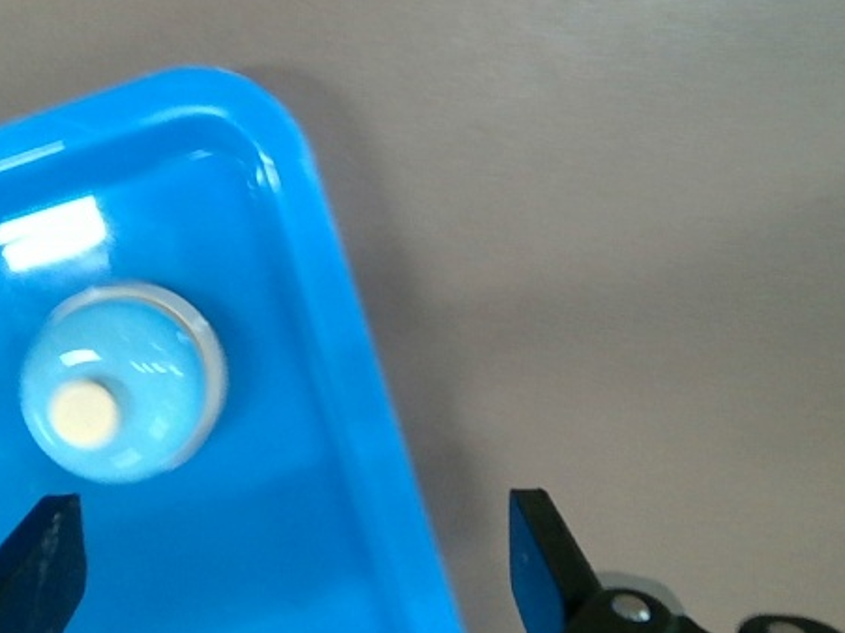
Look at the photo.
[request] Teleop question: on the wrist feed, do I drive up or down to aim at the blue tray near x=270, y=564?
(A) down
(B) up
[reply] (A)
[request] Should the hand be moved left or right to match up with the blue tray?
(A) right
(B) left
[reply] (B)
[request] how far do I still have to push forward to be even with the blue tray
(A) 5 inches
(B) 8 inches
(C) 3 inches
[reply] (C)
